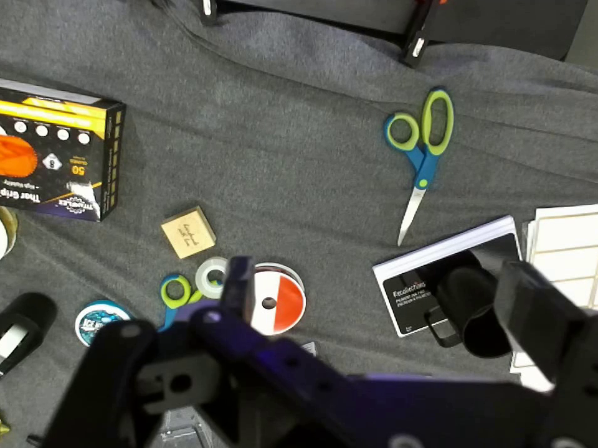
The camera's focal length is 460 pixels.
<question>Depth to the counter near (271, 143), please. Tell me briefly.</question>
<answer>The estimated depth of the counter near (271, 143) from the camera is 55.3 cm.</answer>
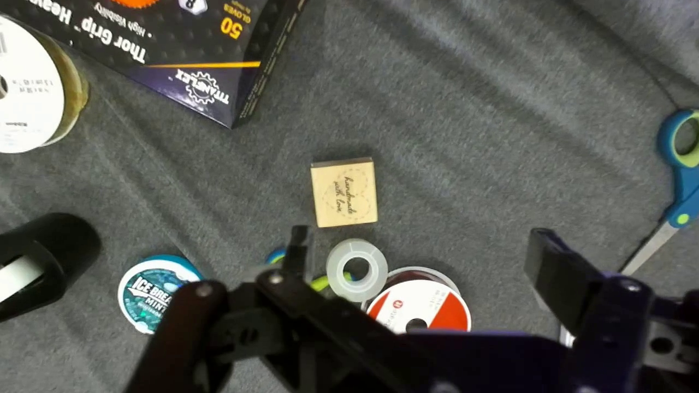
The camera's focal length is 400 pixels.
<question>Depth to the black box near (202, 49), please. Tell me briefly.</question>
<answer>The estimated depth of the black box near (202, 49) from the camera is 25.2 cm.</answer>
